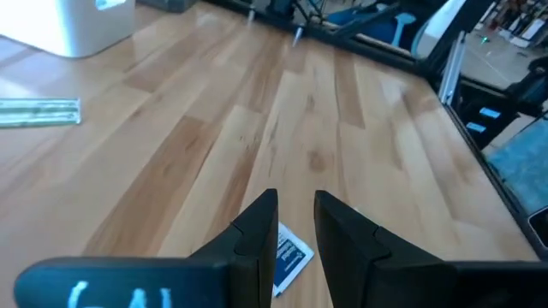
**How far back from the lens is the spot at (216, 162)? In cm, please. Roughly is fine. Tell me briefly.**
The spot at (216, 162) has a depth from the camera of 26cm.

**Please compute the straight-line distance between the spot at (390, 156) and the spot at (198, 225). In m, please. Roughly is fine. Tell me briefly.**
The vector from the spot at (390, 156) to the spot at (198, 225) has a length of 0.25m.

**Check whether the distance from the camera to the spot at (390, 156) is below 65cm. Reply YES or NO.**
YES

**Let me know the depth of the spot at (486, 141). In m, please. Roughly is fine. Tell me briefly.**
From the lens, the spot at (486, 141) is about 0.68m away.

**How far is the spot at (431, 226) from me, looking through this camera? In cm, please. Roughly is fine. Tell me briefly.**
The range from the camera to the spot at (431, 226) is 28cm.

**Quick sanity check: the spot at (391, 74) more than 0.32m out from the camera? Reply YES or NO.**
YES

